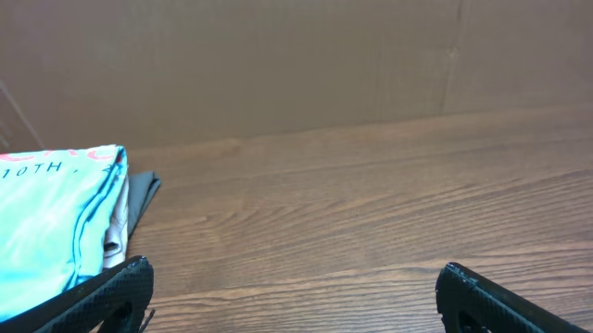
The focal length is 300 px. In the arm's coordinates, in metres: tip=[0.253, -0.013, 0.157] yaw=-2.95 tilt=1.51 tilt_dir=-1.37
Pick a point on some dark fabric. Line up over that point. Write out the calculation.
Dark fabric: at (145, 181)
Going straight down, the gripper lands: below the image
Offset right in the image ≈ -0.235 m
Offset up in the image ≈ 0.302 m
Image right, in the arm's axes = (cos(yaw), sin(yaw)) = (cos(-2.95), sin(-2.95)) = (-0.982, -0.190)
Image up, in the arm's axes = (-sin(yaw), cos(yaw)) = (0.190, -0.982)
Move = offset right * image right + offset up * image up = -0.235 * (-0.982, -0.190) + 0.302 * (0.190, -0.982) = (0.288, -0.252) m
Goal = tip + move = (0.253, -0.013) + (0.288, -0.252) = (0.541, -0.265) m
Distance to move = sqrt(0.288^2 + (-0.252)^2) = 0.383 m
Lined up before moving (within 0.02 m)? 0.383 >= 0.02, so no
